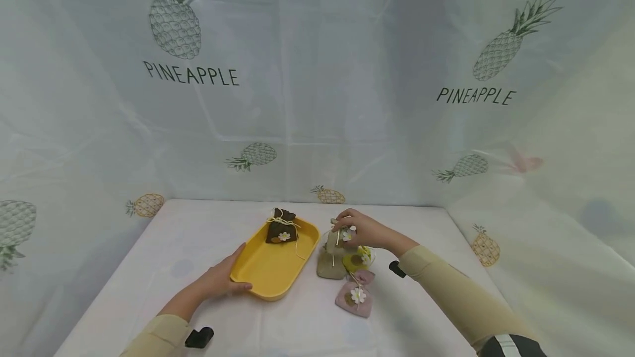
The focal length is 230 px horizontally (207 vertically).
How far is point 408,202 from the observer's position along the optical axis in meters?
0.81

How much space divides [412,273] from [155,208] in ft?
2.53

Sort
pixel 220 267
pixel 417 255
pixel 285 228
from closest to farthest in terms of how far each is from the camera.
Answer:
pixel 417 255, pixel 220 267, pixel 285 228

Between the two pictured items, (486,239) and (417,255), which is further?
(486,239)

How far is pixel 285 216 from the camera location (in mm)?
634

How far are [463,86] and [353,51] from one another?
24.6 centimetres

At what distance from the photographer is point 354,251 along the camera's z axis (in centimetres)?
52.4

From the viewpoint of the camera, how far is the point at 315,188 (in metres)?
0.75

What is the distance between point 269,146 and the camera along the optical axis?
23.43 inches

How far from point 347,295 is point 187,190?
1.977 feet

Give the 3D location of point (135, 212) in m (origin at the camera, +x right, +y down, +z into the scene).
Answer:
(-0.526, 0.110, 0.654)

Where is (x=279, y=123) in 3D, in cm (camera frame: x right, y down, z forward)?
(-9.0, -14.6, 54.2)

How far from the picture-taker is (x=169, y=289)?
0.54m

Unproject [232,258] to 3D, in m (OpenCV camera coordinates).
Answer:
(-0.200, 0.210, 0.531)

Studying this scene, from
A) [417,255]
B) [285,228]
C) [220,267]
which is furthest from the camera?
[285,228]

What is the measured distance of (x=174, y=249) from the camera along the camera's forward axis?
24.26 inches

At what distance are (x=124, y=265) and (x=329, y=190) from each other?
1.983 ft

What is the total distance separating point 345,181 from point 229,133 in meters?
0.38

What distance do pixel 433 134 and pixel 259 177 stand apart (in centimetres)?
50.8

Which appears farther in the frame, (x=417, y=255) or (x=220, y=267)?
(x=220, y=267)

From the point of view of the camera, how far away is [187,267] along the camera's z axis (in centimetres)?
57.9

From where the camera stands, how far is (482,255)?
666 millimetres
